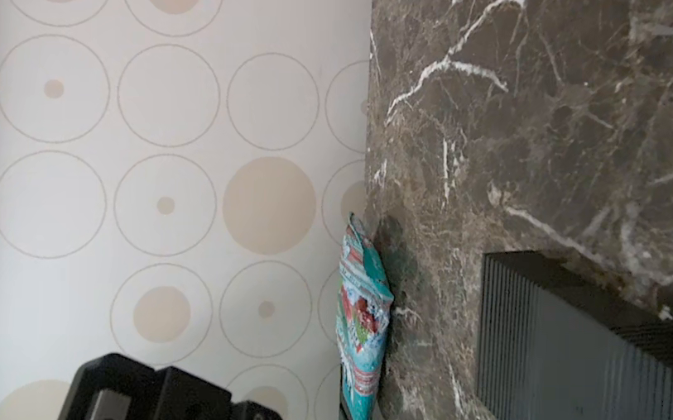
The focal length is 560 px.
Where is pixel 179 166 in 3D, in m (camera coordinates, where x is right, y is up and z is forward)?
(-0.168, 0.048, 0.624)

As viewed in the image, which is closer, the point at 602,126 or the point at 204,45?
the point at 602,126

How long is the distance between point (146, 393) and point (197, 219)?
456 mm

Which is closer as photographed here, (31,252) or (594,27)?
(594,27)

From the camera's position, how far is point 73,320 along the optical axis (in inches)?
24.77

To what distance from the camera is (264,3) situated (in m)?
0.617

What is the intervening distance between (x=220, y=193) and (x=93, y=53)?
191 mm

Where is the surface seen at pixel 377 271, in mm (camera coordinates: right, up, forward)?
(39, -48, 495)

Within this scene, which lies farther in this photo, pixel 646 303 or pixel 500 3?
pixel 500 3

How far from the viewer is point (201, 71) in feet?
2.015

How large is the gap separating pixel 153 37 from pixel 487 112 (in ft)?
1.384

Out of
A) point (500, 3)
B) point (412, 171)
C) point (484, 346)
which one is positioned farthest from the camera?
point (412, 171)

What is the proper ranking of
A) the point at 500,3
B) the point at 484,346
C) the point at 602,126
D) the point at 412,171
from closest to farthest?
the point at 602,126
the point at 484,346
the point at 500,3
the point at 412,171

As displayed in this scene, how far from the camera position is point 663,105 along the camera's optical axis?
0.184 metres

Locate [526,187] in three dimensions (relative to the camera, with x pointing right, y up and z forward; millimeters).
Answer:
(96, 11, 273)

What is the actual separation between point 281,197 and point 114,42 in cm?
23.5

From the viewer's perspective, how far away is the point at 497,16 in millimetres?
299

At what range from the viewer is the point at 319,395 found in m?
0.687

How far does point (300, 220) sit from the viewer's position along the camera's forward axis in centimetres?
65.6

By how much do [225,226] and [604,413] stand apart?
506 mm

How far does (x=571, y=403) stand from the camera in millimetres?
199

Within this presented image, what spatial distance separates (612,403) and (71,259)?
57.1cm

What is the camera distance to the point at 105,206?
2.026ft
